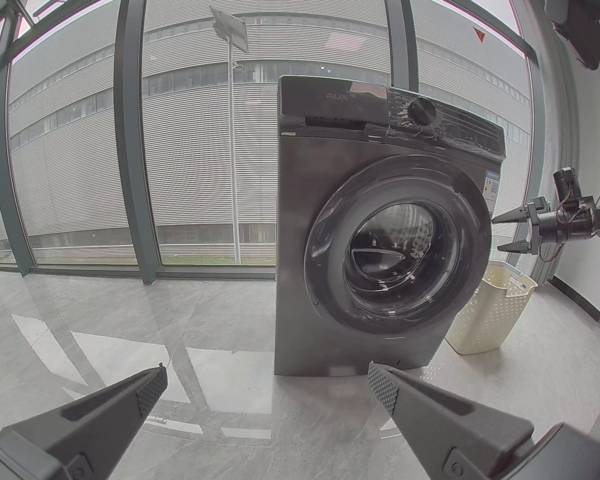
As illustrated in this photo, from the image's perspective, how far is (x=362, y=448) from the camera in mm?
420

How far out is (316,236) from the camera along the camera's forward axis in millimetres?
441

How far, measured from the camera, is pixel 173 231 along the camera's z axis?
1164 millimetres

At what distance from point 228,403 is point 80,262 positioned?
161.4cm

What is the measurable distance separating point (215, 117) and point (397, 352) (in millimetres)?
1309

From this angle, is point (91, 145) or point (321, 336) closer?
point (321, 336)

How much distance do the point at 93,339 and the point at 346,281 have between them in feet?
3.47

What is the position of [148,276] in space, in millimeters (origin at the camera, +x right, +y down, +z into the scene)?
(-903, 206, 1071)

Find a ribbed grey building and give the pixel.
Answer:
(338, 27)

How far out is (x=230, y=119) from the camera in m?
1.00

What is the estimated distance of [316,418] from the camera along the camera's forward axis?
507 mm

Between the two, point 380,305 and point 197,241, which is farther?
point 197,241

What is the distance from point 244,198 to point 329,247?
82.8 centimetres

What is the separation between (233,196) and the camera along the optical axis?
3.764 feet

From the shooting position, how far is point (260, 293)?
3.649 ft

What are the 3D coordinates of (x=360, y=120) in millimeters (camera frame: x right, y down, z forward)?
(120, -227, 383)

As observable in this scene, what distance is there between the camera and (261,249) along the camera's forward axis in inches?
50.12

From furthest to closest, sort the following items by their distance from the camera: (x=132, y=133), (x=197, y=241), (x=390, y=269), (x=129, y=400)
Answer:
(x=197, y=241)
(x=132, y=133)
(x=390, y=269)
(x=129, y=400)
